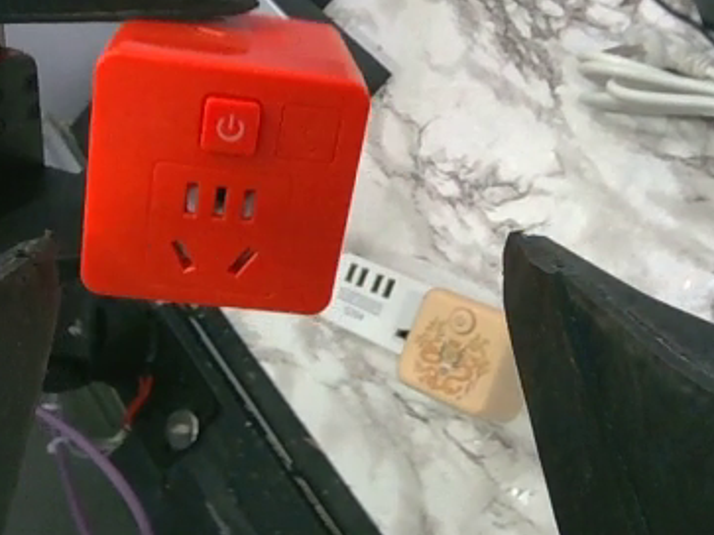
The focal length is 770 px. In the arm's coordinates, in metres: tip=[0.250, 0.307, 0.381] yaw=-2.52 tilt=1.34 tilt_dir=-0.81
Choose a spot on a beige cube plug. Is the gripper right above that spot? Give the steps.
Beige cube plug: at (455, 356)
Spot straight below the gripper: (635, 418)
Gap right in the picture ≈ -0.071 m
Gap up in the picture ≈ 0.028 m
Picture right, in the arm's axes = (cos(yaw), sin(yaw)) = (cos(-2.52), sin(-2.52)) = (-0.813, -0.582)
Picture up, in the arm's axes = (-sin(yaw), cos(yaw)) = (0.582, -0.813)
Move = gap right × picture right + gap up × picture up = -0.071 × (-0.813, -0.582) + 0.028 × (0.582, -0.813) = (0.074, 0.019) m
New position = tip + move = (0.250, 0.307) + (0.074, 0.019) = (0.324, 0.326) m
Distance to move = √(0.074² + 0.019²) = 0.076 m
Lined up (within 0.02 m)? 0.076 ≥ 0.02, so no
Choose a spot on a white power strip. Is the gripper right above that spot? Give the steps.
White power strip: at (376, 301)
Spot straight below the gripper: (635, 418)
Gap right in the picture ≈ -0.145 m
Gap up in the picture ≈ 0.081 m
Picture right, in the arm's axes = (cos(yaw), sin(yaw)) = (cos(-2.52), sin(-2.52)) = (-0.813, -0.582)
Picture up, in the arm's axes = (-sin(yaw), cos(yaw)) = (0.582, -0.813)
Move = gap right × picture right + gap up × picture up = -0.145 × (-0.813, -0.582) + 0.081 × (0.582, -0.813) = (0.165, 0.019) m
New position = tip + move = (0.250, 0.307) + (0.165, 0.019) = (0.415, 0.326) m
Distance to move = √(0.165² + 0.019²) = 0.166 m
Lined up (within 0.02 m)? 0.166 ≥ 0.02, so no
